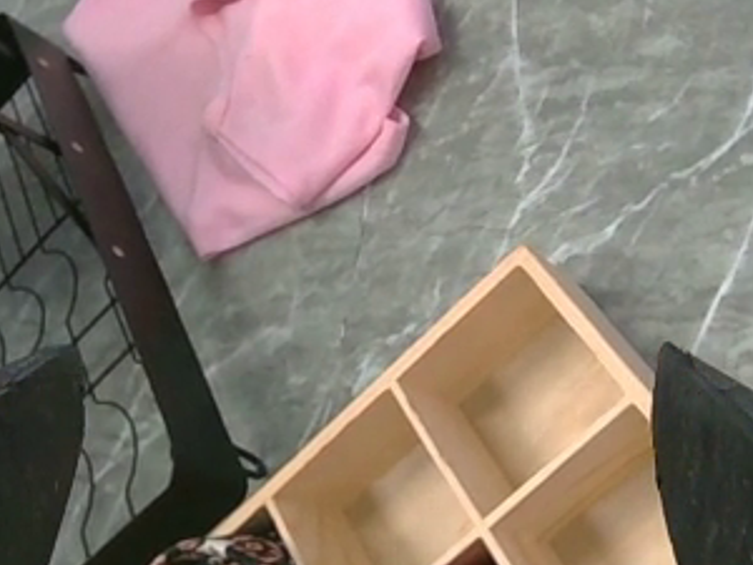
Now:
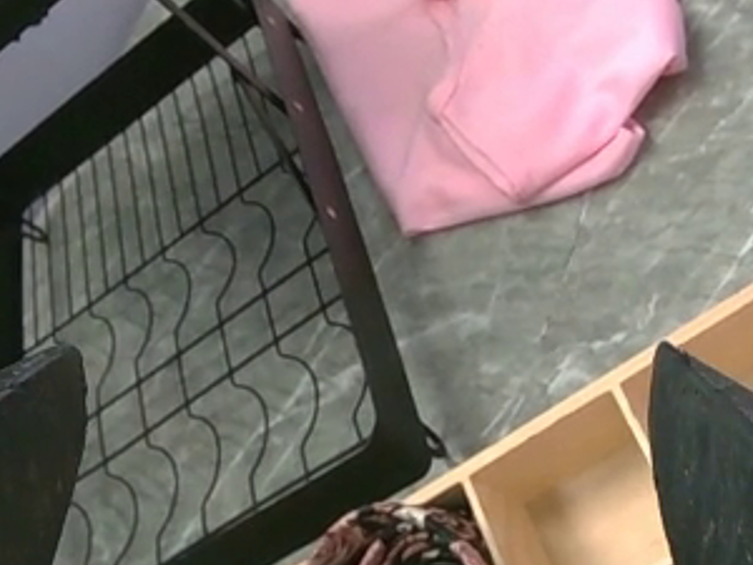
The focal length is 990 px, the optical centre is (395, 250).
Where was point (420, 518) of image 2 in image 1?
[222, 550]
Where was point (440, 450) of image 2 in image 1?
[259, 470]
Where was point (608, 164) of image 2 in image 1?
[380, 157]
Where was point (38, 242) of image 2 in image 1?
out of view
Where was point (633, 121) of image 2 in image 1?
[398, 110]
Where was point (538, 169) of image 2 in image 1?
[314, 173]
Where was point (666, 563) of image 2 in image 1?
[457, 553]
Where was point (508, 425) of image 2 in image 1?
[310, 436]
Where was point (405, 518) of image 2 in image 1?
[210, 552]
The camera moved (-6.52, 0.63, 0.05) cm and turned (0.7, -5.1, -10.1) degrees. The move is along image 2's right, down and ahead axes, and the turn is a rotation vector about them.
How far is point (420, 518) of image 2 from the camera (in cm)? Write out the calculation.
Same point in image 1: (222, 550)
Lens distortion: small
Corrected for the turn = (222, 550) rotated by (-0.7, 5.1, 10.1) degrees = (261, 532)
Disparity in x = 261 - 420 = -159 px
Pixels from centre = 261 - 395 = -134 px
Depth = (focal length * move right - pixels from centre * move ahead) / disparity = (990 * (-6.52) - (-134) * 0.05) / (-159) = (-6454.8 - (-6.7)) / (-159) = -6448.1 / (-159) = 40.6 cm
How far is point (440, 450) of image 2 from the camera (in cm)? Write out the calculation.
Same point in image 1: (259, 470)
Lens distortion: small
Corrected for the turn = (259, 470) rotated by (-0.7, 5.1, 10.1) degrees = (310, 461)
Disparity in x = 310 - 440 = -130 px
Pixels from centre = 310 - 395 = -85 px
Depth = (focal length * move right - pixels from centre * move ahead) / disparity = (990 * (-6.52) - (-85) * 0.05) / (-130) = (-6454.8 - (-4.25)) / (-130) = -6450.55 / (-130) = 49.6 cm
